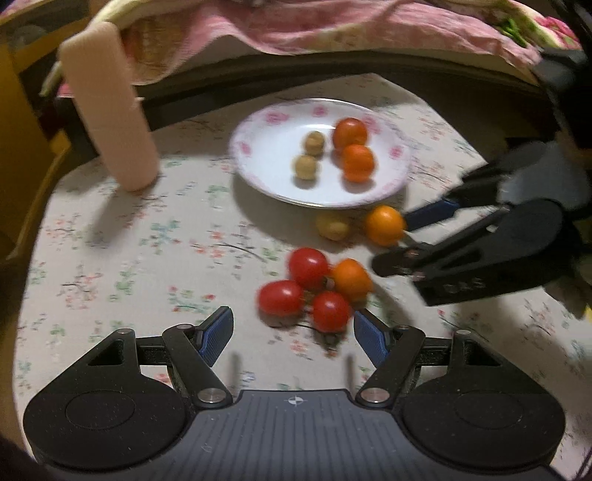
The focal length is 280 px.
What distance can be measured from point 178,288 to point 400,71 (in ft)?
1.38

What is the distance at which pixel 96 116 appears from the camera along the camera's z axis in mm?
179

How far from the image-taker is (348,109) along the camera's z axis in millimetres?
301

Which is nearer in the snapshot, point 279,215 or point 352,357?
point 352,357

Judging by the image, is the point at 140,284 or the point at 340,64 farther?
the point at 340,64

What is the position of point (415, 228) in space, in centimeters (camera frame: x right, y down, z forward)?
(10.0, -1.7, 21.4)

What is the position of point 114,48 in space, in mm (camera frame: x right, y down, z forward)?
(-154, -171, 149)

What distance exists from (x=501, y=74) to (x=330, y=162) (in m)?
0.51

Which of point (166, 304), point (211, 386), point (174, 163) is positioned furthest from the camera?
point (174, 163)

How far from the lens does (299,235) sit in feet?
0.78

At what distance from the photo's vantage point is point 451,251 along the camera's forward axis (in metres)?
0.14

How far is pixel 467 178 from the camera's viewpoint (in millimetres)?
180

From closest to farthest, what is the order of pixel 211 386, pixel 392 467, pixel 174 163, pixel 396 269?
pixel 392 467 < pixel 211 386 < pixel 396 269 < pixel 174 163

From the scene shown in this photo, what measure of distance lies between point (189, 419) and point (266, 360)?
13.4cm

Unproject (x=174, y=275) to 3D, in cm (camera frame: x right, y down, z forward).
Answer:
(-10.1, 2.2, 21.7)

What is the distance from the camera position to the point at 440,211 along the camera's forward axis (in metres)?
0.19

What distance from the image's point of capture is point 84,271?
8.43 inches

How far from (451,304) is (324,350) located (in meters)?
0.11

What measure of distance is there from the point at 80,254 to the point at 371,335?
0.28 m

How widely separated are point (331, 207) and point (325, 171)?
7.9 cm

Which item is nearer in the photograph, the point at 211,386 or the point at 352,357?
the point at 211,386

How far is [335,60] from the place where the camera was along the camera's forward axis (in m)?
0.31

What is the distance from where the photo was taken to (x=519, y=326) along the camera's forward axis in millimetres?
181
